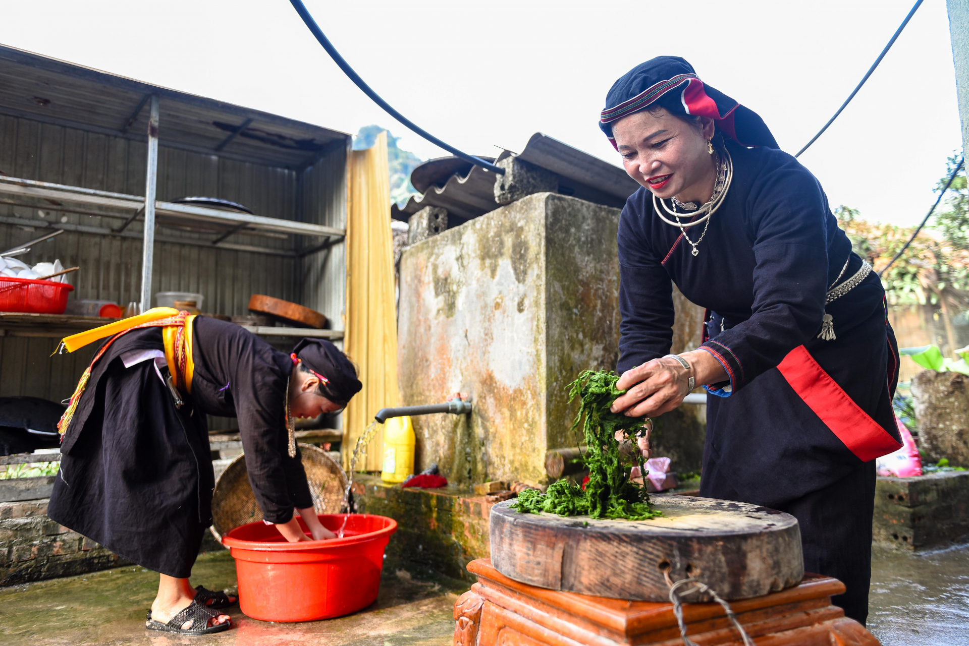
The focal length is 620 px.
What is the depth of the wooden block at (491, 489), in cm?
346.7
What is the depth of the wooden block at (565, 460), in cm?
321.5
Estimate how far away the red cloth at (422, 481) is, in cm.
397.9
